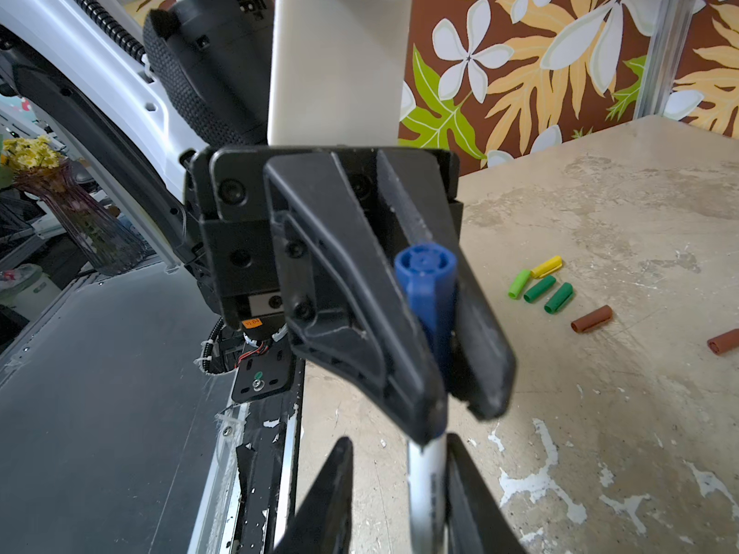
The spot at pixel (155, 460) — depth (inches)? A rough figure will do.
Around 14 inches.
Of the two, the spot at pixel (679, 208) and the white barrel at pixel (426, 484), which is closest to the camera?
The white barrel at pixel (426, 484).
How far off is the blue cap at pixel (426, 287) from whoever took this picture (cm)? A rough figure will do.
Around 6 centimetres.
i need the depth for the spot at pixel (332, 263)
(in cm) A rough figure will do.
Around 8 centimetres.
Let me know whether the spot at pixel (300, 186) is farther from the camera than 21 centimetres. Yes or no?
No.
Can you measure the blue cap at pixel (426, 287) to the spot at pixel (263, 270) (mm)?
Around 78 millimetres.
